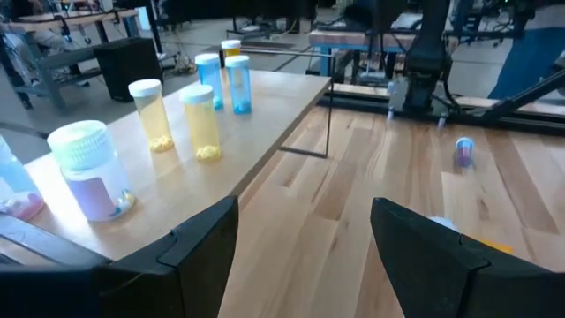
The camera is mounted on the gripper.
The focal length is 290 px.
Question: Which way must the ribbed white cap at (x=81, y=145) move to reach the white-capped pale yellow bottle at (x=197, y=94), left or right?
Answer: right

Question: Reply with right or left: which side of the ribbed white cap at (x=81, y=145) is the bluish bottle at (x=207, y=61) on in the image?
Answer: right

Question: quick one: in the image, would the ribbed white cap at (x=81, y=145) go down or up to get to the bluish bottle at (x=207, y=61)?
Answer: up

Question: Which direction on screen, down or up, brings the white-capped pale yellow bottle at (x=197, y=94) to the ribbed white cap at (x=81, y=145)?
Answer: down

Question: With respect to the camera, is the bluish bottle at (x=207, y=61) moved farther or closer when it's brought to the ribbed white cap at (x=81, y=145)?
Answer: closer

